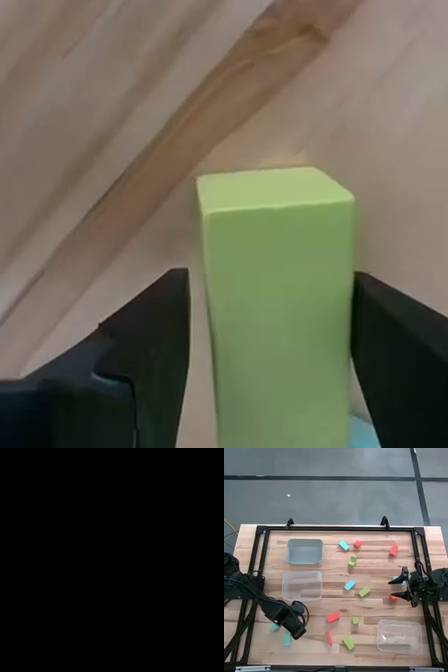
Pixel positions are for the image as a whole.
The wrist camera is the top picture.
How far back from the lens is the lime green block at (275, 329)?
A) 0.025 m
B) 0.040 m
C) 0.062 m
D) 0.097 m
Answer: D
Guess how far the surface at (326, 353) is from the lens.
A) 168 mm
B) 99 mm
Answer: B
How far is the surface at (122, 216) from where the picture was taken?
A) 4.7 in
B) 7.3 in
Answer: A
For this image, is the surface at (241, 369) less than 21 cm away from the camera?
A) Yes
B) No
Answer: A
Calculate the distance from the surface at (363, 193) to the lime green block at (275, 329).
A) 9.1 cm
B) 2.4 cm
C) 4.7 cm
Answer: C
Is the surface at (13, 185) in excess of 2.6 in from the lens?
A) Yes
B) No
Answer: A
